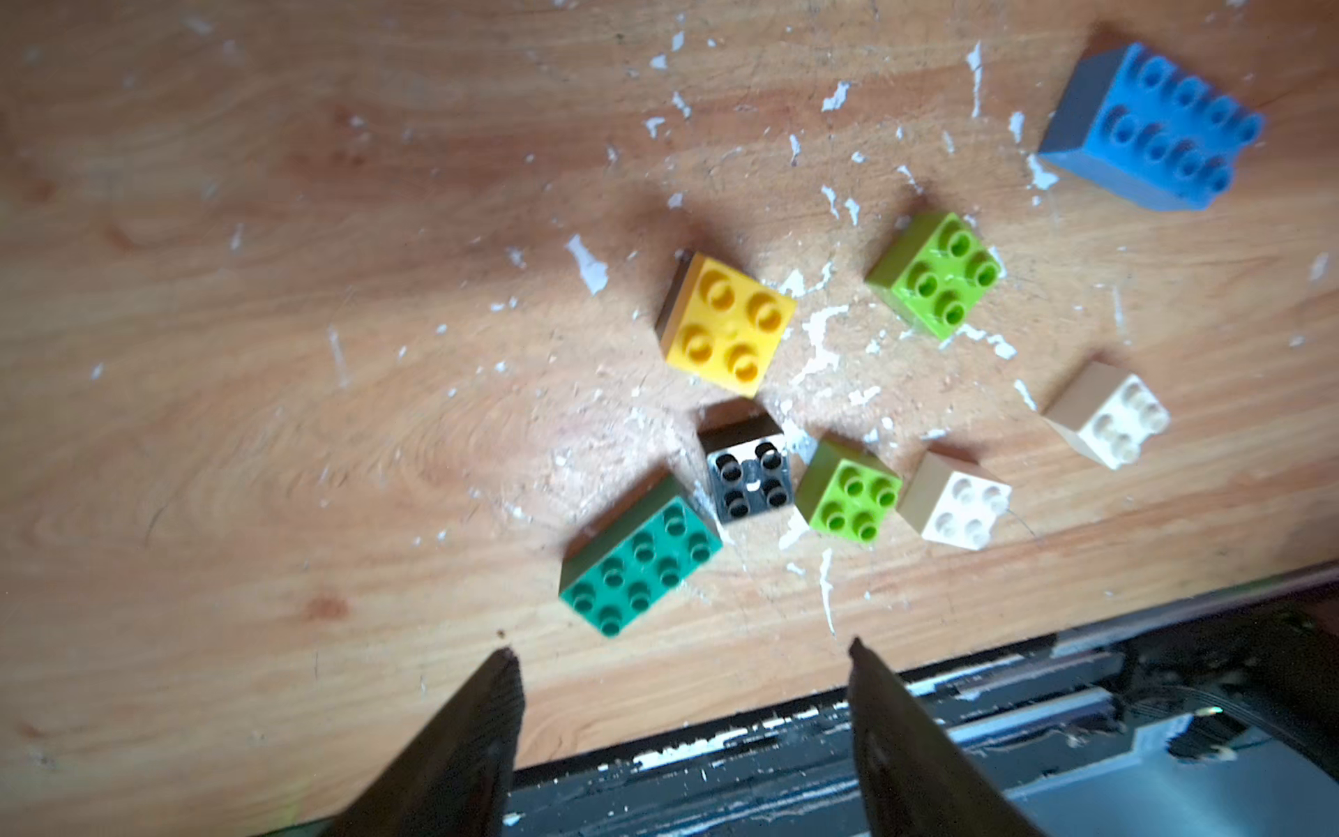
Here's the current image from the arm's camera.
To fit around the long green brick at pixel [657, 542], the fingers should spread 1.4 inches.
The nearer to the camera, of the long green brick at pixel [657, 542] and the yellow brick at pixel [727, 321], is the yellow brick.
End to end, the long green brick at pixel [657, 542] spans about 2.5 inches.
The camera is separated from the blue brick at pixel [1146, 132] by 6.4 inches.
